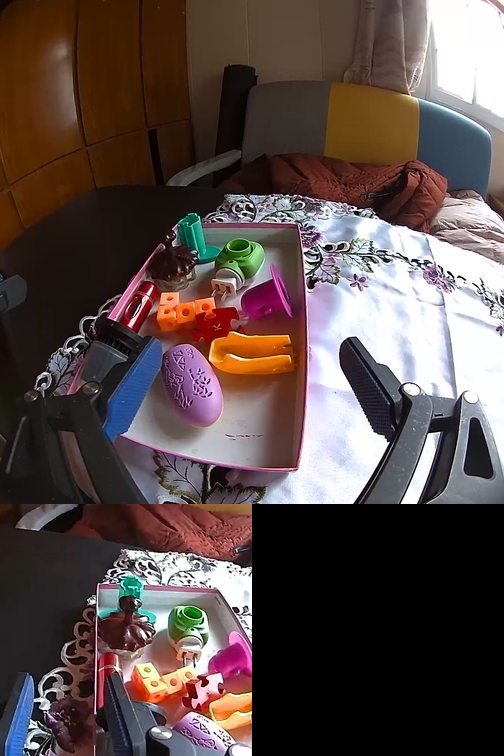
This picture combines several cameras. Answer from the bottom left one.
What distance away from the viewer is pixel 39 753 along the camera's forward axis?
0.21m

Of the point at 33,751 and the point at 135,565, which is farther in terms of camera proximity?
the point at 135,565

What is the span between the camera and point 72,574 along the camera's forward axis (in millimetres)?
449

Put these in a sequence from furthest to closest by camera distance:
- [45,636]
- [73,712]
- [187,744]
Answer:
[45,636] > [73,712] > [187,744]

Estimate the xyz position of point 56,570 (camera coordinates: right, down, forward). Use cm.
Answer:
(-12.0, -10.4, 45.6)

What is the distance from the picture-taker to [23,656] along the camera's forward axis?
29.6 cm

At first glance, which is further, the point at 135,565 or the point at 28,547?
the point at 28,547

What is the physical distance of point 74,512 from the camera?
1015 millimetres

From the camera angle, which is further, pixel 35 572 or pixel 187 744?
pixel 35 572

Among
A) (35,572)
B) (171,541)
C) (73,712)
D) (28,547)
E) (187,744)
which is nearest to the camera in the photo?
(187,744)

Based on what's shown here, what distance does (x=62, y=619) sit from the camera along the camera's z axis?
0.36m

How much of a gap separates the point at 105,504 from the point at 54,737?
881mm

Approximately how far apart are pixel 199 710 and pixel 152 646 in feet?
0.34

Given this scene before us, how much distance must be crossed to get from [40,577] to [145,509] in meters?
0.54

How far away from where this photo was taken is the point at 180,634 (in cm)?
31.1

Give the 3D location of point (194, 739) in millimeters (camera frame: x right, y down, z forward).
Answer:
(62, 92, 215)

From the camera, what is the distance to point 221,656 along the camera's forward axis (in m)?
0.29

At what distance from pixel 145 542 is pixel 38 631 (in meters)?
0.49

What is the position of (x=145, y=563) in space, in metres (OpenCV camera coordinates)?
(0.036, -0.117, 0.476)

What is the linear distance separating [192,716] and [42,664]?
17.0 centimetres

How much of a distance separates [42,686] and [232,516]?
0.88m

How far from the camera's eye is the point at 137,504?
84.6cm

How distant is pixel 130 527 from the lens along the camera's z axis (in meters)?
0.79
